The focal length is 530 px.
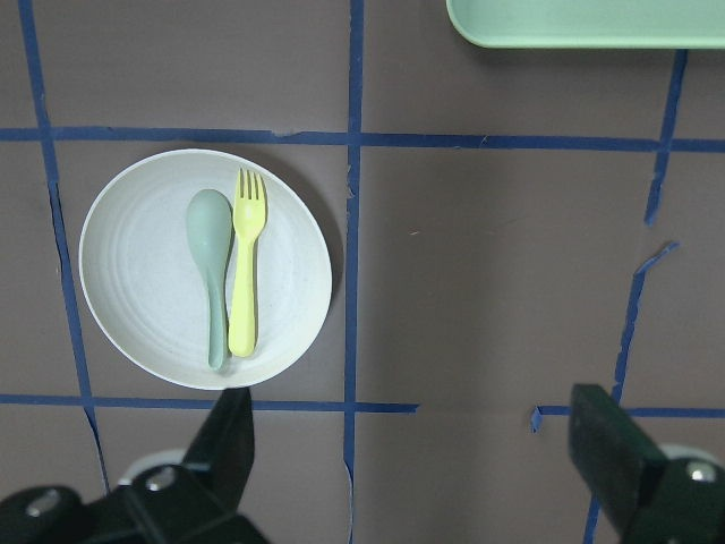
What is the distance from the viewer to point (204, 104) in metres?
0.403

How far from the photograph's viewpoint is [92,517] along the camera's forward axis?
3.82 inches

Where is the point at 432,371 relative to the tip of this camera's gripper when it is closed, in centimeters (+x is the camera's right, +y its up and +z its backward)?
(4.2, -5.1, -30.9)

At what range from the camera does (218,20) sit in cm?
38.4

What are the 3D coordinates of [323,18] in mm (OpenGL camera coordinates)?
(-35, 182, -383)

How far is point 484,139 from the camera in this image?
408 millimetres

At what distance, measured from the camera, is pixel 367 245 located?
17.15 inches

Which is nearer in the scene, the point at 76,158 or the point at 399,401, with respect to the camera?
the point at 76,158

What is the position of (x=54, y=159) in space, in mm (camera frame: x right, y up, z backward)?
(-249, 87, -416)

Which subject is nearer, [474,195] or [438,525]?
[474,195]

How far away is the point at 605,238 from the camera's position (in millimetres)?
431

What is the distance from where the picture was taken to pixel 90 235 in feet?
1.350

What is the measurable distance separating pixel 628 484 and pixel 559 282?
13.72 inches

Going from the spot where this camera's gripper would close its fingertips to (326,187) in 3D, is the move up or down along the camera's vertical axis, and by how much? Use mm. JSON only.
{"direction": "up", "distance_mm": 104}

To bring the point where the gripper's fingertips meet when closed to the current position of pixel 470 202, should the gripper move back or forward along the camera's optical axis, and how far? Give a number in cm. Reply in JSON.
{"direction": "forward", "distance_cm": 26.4}

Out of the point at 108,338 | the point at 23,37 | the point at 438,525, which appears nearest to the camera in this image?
the point at 23,37

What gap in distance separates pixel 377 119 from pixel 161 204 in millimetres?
184

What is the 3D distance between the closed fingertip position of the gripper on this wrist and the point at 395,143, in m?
0.285

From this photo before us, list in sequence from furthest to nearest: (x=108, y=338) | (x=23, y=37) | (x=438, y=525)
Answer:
(x=438, y=525) > (x=108, y=338) > (x=23, y=37)

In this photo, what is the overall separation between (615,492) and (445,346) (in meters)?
0.345

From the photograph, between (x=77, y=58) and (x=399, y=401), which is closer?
(x=77, y=58)

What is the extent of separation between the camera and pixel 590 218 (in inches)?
16.75

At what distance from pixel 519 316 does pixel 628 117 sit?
0.583ft

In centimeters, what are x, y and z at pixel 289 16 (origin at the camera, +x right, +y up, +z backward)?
(-6.0, 18.3, -38.3)

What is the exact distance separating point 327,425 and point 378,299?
0.132 metres

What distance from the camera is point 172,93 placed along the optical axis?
0.400 m

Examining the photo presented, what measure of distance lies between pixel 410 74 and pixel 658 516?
36.1 centimetres
